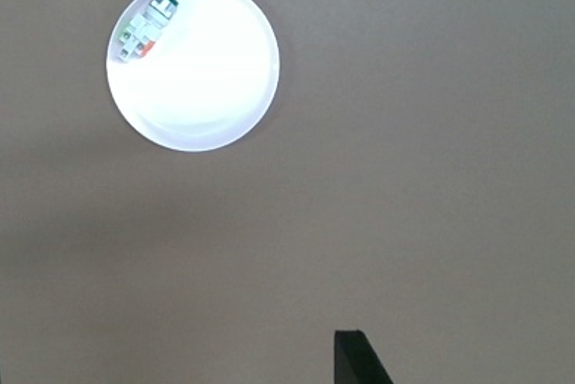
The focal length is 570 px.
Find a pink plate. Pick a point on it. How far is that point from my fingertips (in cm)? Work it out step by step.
Where the fingertips would meet: at (166, 343), depth ≈ 16.4 cm
Pink plate: at (207, 83), depth ≈ 62.5 cm
Ahead = object depth - fingertip depth = 62.5 - 16.4 = 46.1 cm
Right of the fingertips ≈ 1.4 cm
Down from the fingertips ≈ -11.6 cm
Straight-line distance = √(ahead² + right² + down²) = √(46.1² + 1.4² + (-11.6)²) = 47.6 cm
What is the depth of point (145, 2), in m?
0.601
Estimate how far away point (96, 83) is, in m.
0.633
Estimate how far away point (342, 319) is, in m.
0.665
